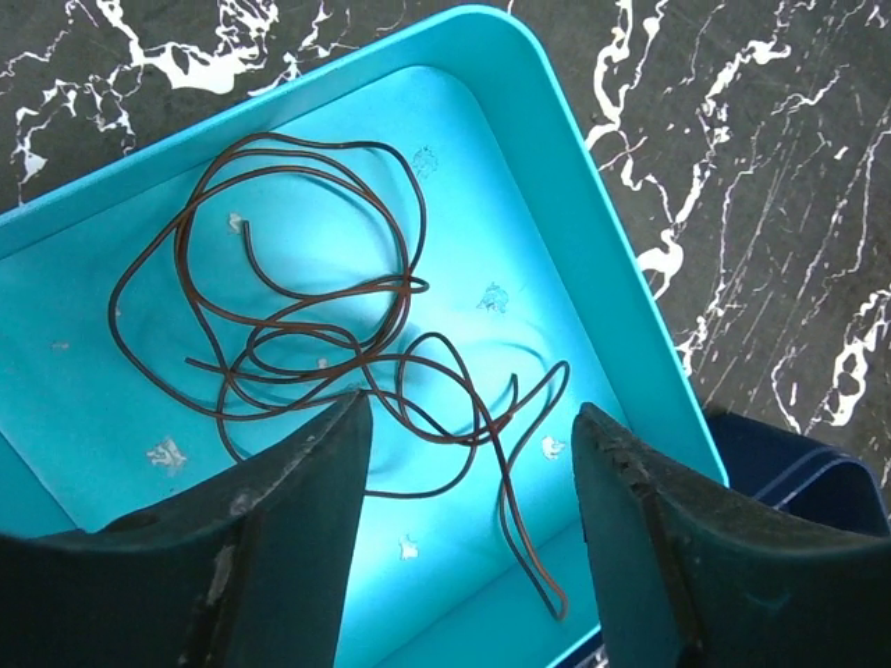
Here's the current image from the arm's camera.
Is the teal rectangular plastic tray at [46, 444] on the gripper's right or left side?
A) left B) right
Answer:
A
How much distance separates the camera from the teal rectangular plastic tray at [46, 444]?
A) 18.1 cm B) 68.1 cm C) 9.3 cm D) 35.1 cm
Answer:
A
